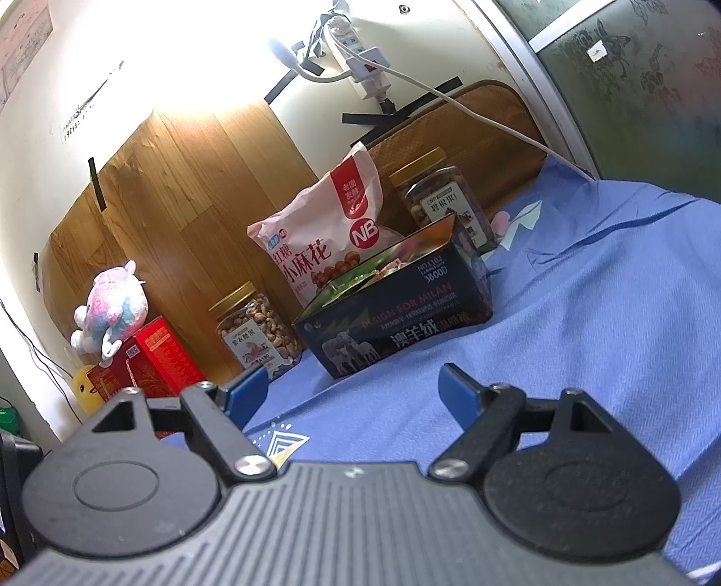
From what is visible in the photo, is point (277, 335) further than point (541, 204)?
Yes

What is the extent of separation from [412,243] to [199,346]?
0.461 meters

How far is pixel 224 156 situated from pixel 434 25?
1.470 ft

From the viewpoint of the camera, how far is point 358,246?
18.03 inches

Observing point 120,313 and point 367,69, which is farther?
point 120,313

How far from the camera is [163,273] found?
22.85 inches

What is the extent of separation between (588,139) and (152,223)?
2.592 feet

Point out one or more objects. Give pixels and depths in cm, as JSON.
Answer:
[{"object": "gold-lidded nut jar", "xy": [256, 328], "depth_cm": 49.7}, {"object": "red gift box", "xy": [148, 364], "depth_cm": 48.6}, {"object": "pink snack bag", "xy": [325, 239], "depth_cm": 47.6}, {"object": "black box", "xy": [397, 325], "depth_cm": 32.3}, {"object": "pastel plush", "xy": [112, 311], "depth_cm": 45.8}]

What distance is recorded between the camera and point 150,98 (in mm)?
491

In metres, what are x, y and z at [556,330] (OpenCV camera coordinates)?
(0.145, 0.030, 0.202)

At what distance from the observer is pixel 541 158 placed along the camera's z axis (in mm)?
491

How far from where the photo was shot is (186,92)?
0.488 m

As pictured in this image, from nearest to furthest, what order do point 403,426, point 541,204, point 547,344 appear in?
point 547,344 → point 403,426 → point 541,204

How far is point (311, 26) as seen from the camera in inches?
18.13

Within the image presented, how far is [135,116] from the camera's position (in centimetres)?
50.0

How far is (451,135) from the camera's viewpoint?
19.05 inches

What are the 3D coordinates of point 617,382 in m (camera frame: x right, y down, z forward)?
(0.144, 0.051, 0.132)

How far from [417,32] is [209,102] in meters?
0.393
